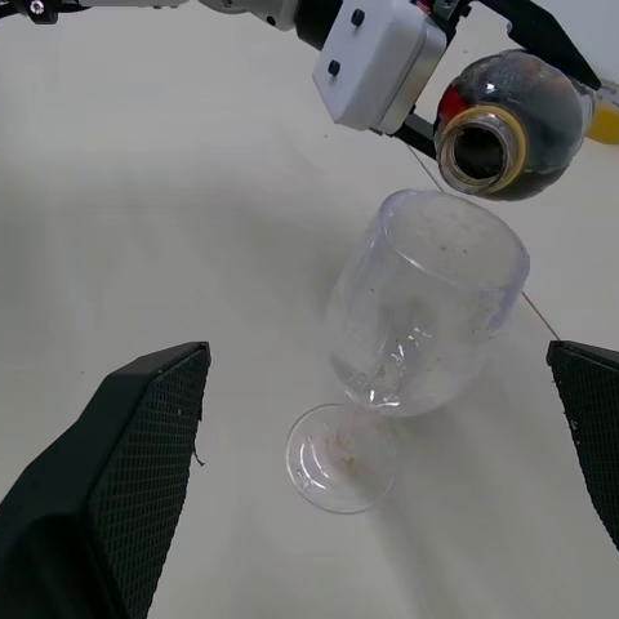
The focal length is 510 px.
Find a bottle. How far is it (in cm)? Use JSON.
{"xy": [512, 123], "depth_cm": 17.9}
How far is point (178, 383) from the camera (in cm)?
8.5
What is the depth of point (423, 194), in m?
0.199
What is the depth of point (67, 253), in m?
0.361
